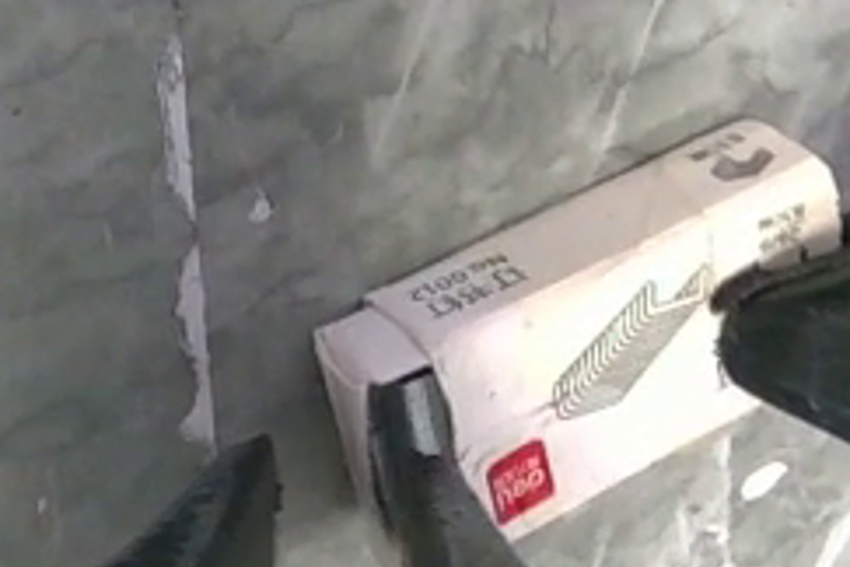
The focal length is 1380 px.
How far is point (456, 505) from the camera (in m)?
0.123
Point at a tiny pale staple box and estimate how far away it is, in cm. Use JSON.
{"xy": [561, 330], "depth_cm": 15.1}
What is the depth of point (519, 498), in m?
0.158
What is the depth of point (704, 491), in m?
0.197
